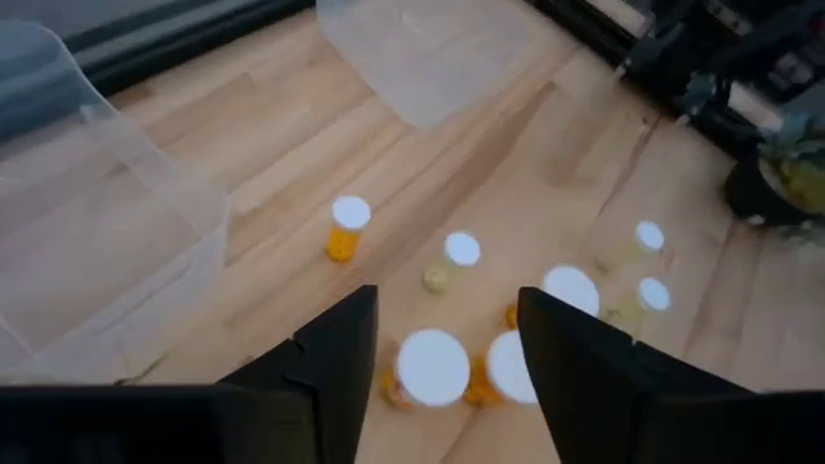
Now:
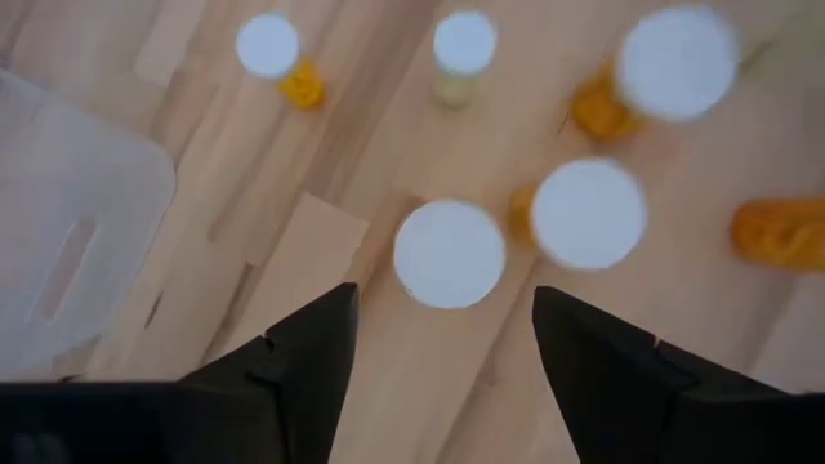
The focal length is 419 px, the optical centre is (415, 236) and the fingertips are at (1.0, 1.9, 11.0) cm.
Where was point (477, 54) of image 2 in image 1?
[469, 257]
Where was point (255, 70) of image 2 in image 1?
[341, 222]
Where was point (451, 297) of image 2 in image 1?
[432, 395]
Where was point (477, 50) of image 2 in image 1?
[469, 255]
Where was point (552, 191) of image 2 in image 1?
[501, 345]
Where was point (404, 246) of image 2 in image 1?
[407, 353]
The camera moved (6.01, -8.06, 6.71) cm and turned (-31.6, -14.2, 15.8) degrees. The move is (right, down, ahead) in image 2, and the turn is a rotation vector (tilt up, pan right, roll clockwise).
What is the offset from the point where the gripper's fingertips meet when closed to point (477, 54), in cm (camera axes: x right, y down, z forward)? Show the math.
Same point in image 1: (469, 257)
Lens distortion: small
Corrected for the turn = (469, 257) rotated by (31.6, 14.2, -15.8) degrees = (567, -38)
Shift in y = -38 - 54 = -92 px
Pixels from centre = -38 - 236 = -274 px
Depth = (focal length * move down - pixels from centre * move ahead) / shift = (419 * (-8.06) - (-274) * 6.71) / (-92) = (-3377.14 - (-1838.54)) / (-92) = -1538.6 / (-92) = 16.7 cm
Right of the camera = (x - centre x) * depth / focal length = (477 - 415) * 16.7 / 419 = 2.5 cm
Down from the camera = (y - centre y) * depth / focal length = (54 - 236) * 16.7 / 419 = -7.3 cm
From the fingertips = (right, down, depth) - fingertips = (2.5, -7.3, 16.7) - (1.0, 1.9, 11.0) = (1.5, -9.2, 5.7) cm
Between the fingers? no
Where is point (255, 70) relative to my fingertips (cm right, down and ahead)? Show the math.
Same point in image 1: (341, 222)
Lens distortion: small
Corrected for the turn = (341, 222) rotated by (31.6, 14.2, -15.8) degrees = (406, -26)
Shift in x = 406 - 255 = 151 px
Pixels from centre = 406 - 415 = -9 px
Depth = (focal length * move right - pixels from centre * move ahead) / shift = (419 * 6.01 - (-9) * 6.71) / 151 = (2518.19 - (-60.39)) / 151 = 2578.58 / 151 = 17.1 cm
Right of the camera = (x - centre x) * depth / focal length = (255 - 415) * 17.1 / 419 = -6.5 cm
Down from the camera = (y - centre y) * depth / focal length = (70 - 236) * 17.1 / 419 = -6.8 cm
From the fingertips = (right, down, depth) - fingertips = (-6.5, -6.8, 17.1) - (1.0, 1.9, 11.0) = (-7.5, -8.7, 6.1) cm
Between the fingers? no
